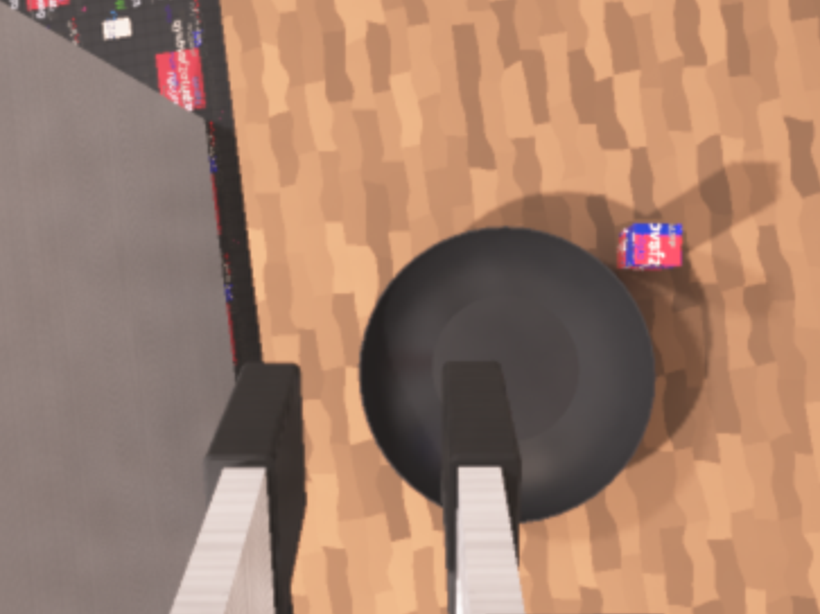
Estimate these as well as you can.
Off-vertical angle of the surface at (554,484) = 42°
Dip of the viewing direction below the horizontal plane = 84°
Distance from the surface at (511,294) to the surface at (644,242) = 9cm
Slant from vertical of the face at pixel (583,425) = 52°
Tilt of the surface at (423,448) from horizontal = 44°
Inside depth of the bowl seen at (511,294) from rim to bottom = 4cm
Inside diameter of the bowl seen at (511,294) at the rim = 15cm
